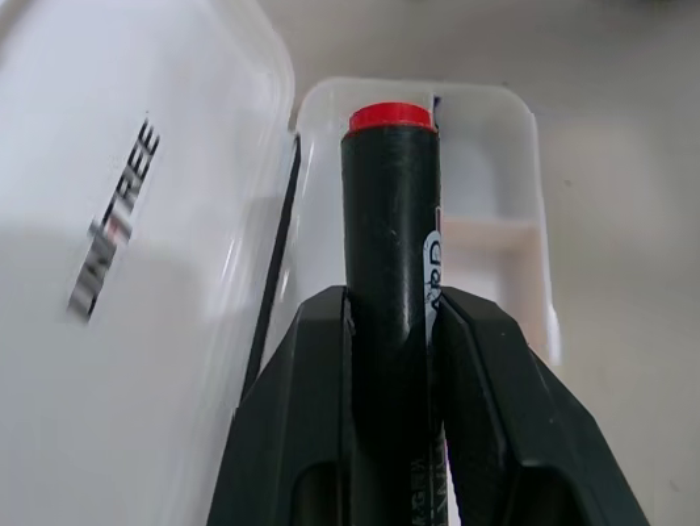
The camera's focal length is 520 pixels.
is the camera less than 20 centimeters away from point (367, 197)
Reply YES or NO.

YES

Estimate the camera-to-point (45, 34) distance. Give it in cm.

around 11.7 centimeters

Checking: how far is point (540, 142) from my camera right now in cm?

around 20.5 centimeters

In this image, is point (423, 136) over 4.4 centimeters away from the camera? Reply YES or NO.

YES

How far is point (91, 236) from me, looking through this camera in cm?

around 11.9 centimeters

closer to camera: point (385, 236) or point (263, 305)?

point (385, 236)

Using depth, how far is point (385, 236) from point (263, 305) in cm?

around 8.8 centimeters

